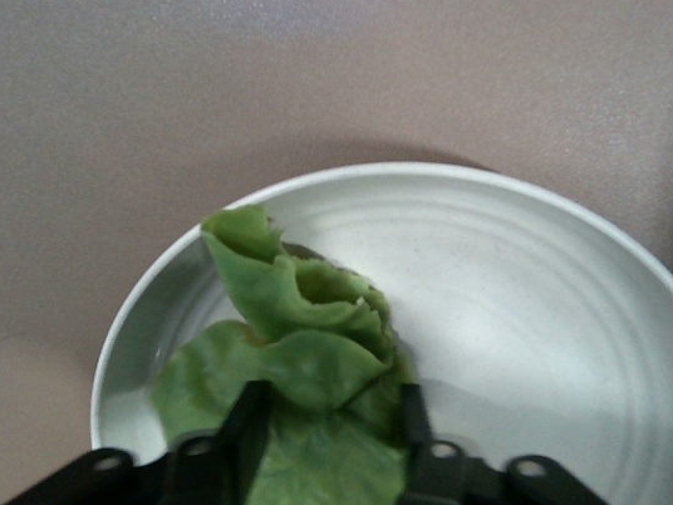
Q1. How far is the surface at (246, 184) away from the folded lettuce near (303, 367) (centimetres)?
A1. 5.9 cm

